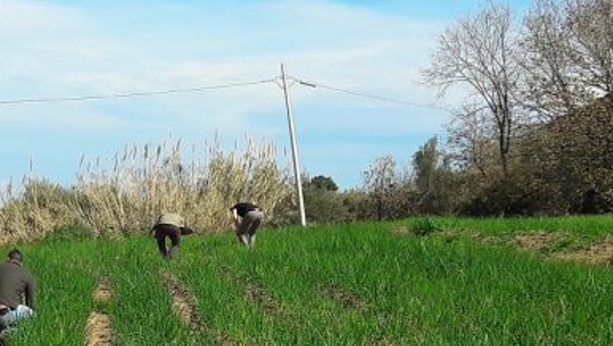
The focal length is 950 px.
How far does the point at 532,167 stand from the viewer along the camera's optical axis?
108 ft

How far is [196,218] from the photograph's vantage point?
1065 inches

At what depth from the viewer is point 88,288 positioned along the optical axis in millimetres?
12796

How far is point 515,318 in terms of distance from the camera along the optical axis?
8.84 metres

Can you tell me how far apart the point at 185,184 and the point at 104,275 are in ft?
40.0

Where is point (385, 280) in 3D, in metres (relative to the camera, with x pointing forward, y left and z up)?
(12.03, -0.97, -1.35)

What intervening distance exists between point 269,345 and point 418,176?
31586 millimetres

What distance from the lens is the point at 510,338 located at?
7895 millimetres

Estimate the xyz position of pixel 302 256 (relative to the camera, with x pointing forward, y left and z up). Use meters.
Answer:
(15.59, 0.07, -1.37)

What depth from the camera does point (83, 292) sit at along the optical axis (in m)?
12.2

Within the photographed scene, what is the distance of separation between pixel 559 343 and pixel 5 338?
5.01 meters

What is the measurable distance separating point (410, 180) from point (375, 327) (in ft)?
98.6

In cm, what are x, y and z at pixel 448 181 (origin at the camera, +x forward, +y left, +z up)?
(3752, -541, -37)

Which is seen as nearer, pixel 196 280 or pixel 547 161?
pixel 196 280

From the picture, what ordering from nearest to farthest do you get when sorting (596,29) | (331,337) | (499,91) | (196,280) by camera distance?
(331,337)
(196,280)
(596,29)
(499,91)

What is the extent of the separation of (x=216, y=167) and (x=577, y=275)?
1788cm

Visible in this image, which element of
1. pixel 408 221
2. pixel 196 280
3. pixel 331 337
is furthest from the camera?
pixel 408 221

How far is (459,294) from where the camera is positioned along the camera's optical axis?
10.6 m

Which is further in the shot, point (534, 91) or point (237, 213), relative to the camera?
point (534, 91)

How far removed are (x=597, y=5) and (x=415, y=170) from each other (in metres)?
10.1

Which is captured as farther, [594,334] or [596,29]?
[596,29]

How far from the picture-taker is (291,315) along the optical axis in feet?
32.8

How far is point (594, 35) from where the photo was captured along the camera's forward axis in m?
31.9
